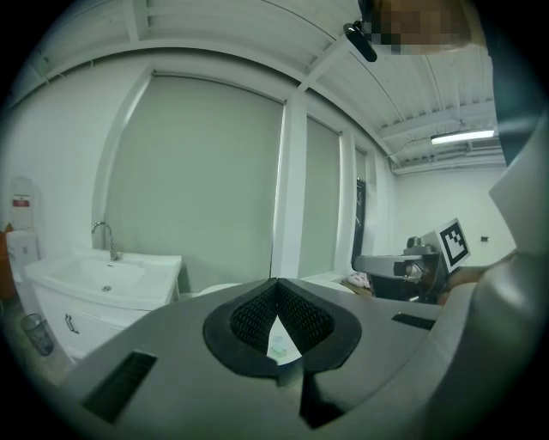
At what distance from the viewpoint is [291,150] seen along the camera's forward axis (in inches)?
48.75

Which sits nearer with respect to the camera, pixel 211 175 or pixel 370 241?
pixel 211 175

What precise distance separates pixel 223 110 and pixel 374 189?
9.240 ft

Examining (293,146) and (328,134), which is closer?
(293,146)

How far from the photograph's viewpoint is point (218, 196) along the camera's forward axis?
3.543 feet

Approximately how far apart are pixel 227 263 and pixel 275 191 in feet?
2.83

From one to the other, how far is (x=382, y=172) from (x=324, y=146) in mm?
1777

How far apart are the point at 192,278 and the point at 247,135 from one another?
1461 millimetres

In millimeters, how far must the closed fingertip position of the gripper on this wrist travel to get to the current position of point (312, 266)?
1691

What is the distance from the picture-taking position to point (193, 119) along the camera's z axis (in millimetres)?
926

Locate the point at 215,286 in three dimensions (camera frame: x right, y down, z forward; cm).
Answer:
(-42.7, 50.6, 82.8)

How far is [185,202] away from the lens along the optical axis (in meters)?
0.95

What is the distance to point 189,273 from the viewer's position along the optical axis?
3.119ft

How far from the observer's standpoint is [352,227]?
169.9cm

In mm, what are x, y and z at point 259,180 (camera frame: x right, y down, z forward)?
(-153, -358, 1265)

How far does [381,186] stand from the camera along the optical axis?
91.83 inches

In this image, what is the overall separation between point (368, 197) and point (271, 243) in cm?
226.2

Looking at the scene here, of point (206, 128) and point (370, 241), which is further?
point (370, 241)

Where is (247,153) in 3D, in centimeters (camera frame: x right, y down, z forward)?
(-27.0, -62.5, 119.6)

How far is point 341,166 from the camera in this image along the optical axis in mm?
1931

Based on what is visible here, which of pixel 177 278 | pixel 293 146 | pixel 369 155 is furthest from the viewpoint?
pixel 369 155

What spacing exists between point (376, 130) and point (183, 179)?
2873 millimetres

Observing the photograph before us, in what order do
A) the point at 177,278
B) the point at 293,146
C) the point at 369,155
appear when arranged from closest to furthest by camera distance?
the point at 177,278 < the point at 293,146 < the point at 369,155

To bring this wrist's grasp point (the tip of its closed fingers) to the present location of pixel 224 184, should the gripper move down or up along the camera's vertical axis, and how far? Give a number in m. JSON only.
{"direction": "up", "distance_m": 0.343}

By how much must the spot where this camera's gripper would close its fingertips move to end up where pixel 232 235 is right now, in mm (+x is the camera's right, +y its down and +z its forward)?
(-390, 114, 1036)

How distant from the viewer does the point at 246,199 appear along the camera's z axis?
1207 millimetres

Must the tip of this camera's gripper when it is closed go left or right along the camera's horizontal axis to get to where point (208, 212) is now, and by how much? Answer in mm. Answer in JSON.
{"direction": "left", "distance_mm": 572}
